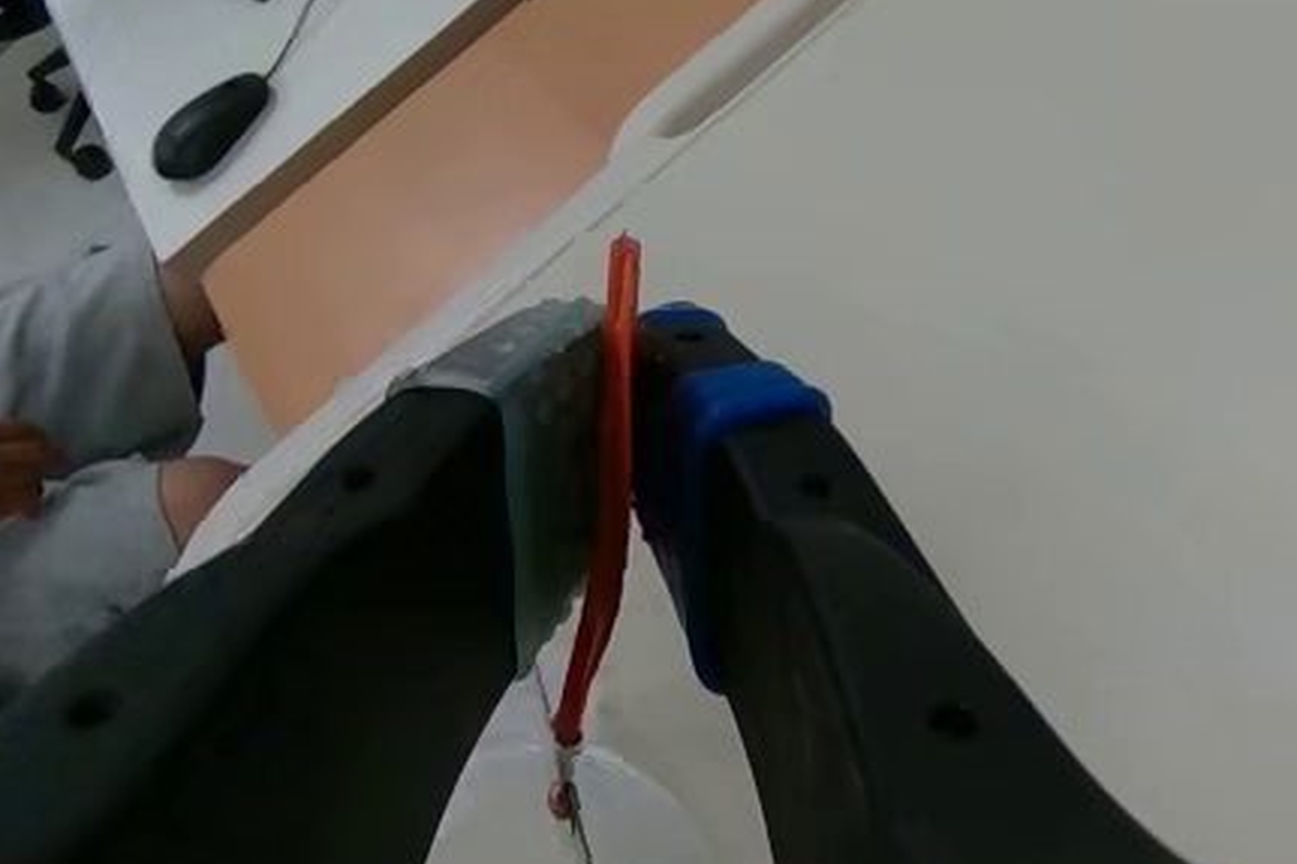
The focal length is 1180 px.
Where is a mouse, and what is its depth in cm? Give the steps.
Location: (200, 133)
Edges: (160, 175), (260, 75)
Size in the image = √((260 - 160)² + (175 - 75)²) = 141 px
True size ≈ 10.4 cm
Distance from the camera = focal length · true size / size in the image = 1180 · 10.4 / 141 = 87.0 cm
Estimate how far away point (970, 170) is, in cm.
31.7
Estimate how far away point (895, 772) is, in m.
0.061
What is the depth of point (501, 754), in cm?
27.8
